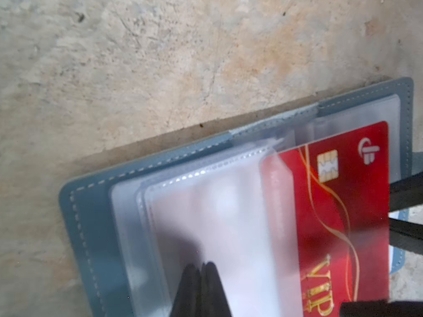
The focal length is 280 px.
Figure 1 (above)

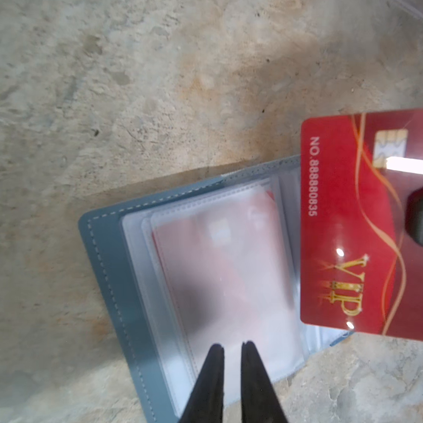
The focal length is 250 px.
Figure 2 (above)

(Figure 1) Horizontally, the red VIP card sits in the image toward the right.
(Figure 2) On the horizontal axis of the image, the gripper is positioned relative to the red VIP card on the left.
